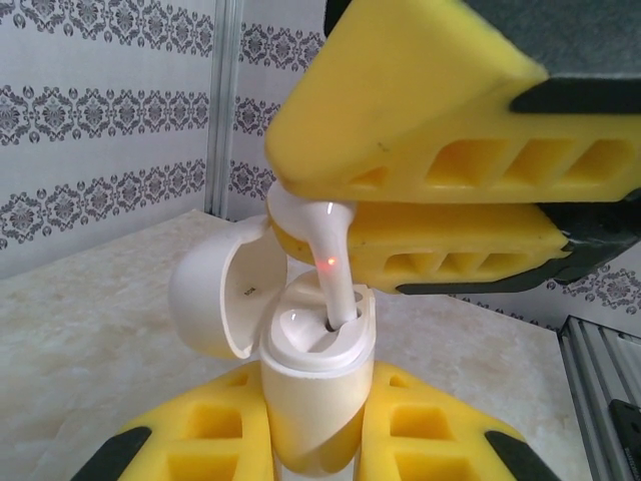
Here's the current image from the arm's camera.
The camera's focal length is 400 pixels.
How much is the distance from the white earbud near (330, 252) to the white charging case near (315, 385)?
1in
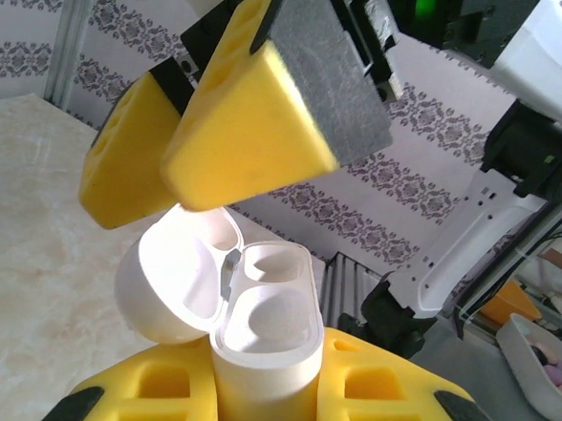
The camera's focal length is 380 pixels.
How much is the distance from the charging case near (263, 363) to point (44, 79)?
37in
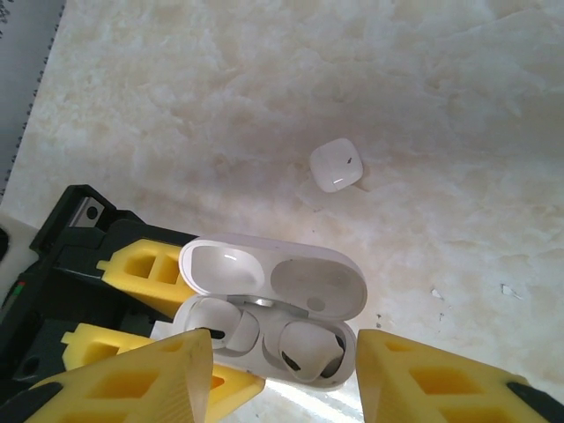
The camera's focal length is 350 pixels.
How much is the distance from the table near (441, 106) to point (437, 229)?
4in
